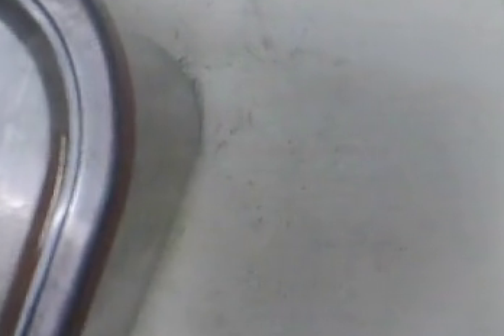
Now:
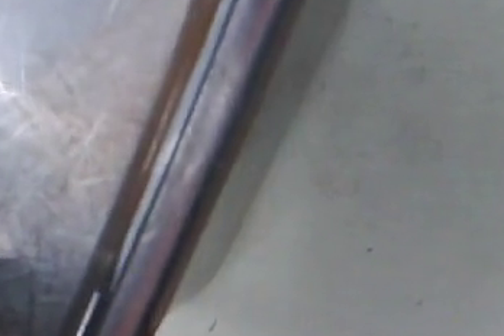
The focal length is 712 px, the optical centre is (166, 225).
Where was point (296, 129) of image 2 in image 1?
[162, 279]
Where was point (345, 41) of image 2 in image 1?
[196, 202]
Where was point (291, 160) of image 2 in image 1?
[160, 306]
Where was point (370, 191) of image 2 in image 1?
[227, 335]
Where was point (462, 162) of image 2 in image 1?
[300, 310]
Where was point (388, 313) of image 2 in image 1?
out of view
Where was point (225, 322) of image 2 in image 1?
out of view
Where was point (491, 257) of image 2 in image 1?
out of view
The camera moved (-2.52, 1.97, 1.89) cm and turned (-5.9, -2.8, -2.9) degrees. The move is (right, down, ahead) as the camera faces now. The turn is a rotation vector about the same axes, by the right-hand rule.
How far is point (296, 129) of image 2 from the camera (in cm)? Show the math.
Match in image 1: (162, 279)
Lens distortion: small
With the camera's turn undone = (162, 279) rotated by (5.9, 2.8, 2.9) degrees = (196, 206)
Disparity in x = 196 - 296 = -100 px
Pixels from centre = 196 - 166 = 30 px
Depth = (focal length * move right - pixels from centre * move ahead) / disparity = (712 * (-2.52) - 30 * 1.89) / (-100) = (-1794.24 - 56.7) / (-100) = -1850.94 / (-100) = 18.5 cm
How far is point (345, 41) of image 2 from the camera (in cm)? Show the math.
Match in image 1: (196, 202)
Lens distortion: small
With the camera's turn undone = (196, 202) rotated by (5.9, 2.8, 2.9) degrees = (234, 130)
Disparity in x = 234 - 345 = -111 px
Pixels from centre = 234 - 166 = 68 px
Depth = (focal length * move right - pixels from centre * move ahead) / disparity = (712 * (-2.52) - 68 * 1.89) / (-111) = (-1794.24 - 128.52) / (-111) = -1922.76 / (-111) = 17.3 cm
